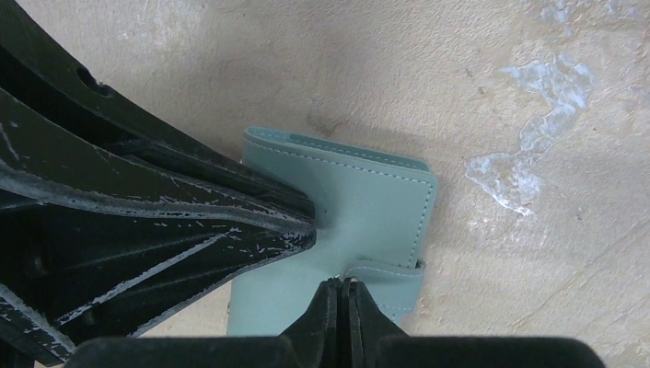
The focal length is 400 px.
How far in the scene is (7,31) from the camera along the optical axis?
85 mm

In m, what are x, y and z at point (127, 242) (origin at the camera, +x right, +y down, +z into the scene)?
(-0.053, 0.016, 0.110)

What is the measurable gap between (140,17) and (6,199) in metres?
0.108

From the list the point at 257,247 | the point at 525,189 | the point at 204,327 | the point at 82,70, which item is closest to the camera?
the point at 82,70

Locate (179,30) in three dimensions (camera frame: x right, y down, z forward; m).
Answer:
(-0.057, -0.060, 0.163)

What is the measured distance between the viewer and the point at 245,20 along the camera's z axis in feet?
0.514

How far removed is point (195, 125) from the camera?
17.5 cm

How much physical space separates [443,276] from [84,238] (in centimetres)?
13.6

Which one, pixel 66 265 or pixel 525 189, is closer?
pixel 66 265

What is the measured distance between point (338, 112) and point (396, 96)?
0.078 ft

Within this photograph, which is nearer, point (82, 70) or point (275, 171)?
point (82, 70)

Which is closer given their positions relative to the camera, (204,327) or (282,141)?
(282,141)

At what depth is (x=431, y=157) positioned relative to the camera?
6.21 inches

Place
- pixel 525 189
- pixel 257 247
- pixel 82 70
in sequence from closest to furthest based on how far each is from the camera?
pixel 82 70
pixel 257 247
pixel 525 189

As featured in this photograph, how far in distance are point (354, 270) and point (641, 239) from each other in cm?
11.6

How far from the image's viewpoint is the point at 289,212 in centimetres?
13.5

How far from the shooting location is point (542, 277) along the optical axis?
163 mm

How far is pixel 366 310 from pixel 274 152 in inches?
2.80

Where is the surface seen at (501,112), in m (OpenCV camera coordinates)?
(0.066, -0.027, 0.147)

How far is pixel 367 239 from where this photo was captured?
15.6 cm

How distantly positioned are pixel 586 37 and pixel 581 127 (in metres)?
0.031

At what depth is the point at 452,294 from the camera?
17.5cm

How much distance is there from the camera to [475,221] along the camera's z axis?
6.38 inches
